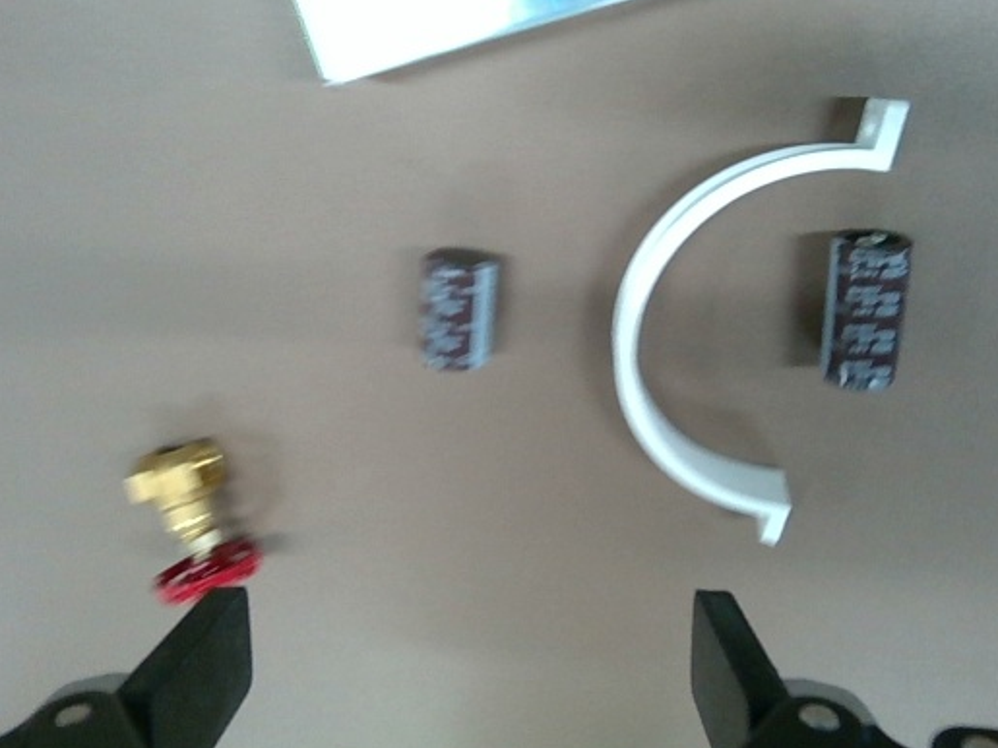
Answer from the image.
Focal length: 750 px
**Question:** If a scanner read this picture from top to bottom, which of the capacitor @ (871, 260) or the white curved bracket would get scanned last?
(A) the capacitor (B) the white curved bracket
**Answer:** B

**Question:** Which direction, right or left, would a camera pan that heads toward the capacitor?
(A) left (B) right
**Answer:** B

